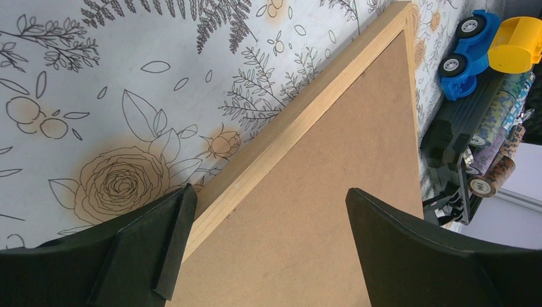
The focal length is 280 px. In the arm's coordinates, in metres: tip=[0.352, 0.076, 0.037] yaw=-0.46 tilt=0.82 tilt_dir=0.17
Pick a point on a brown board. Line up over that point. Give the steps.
Brown board: at (275, 258)
Spot straight below the gripper: (251, 180)
Offset right in the image: about 0.021 m
Offset up in the image: about -0.076 m
Image right, in the arm's axes = (cos(yaw), sin(yaw)) = (cos(-0.46), sin(-0.46)) = (0.896, -0.444)
Image up, in the arm's axes = (-sin(yaw), cos(yaw)) = (0.444, 0.896)
Move = offset right * image right + offset up * image up = 0.021 * (0.896, -0.444) + (-0.076) * (0.444, 0.896) = (-0.015, -0.077) m
New position = tip + move = (0.352, 0.076) + (-0.015, -0.077) = (0.337, -0.001) m
Length of the move = sqrt((-0.015)^2 + (-0.077)^2) = 0.078 m
Lined up before moving (within 0.02 m)? 0.078 >= 0.02, so no
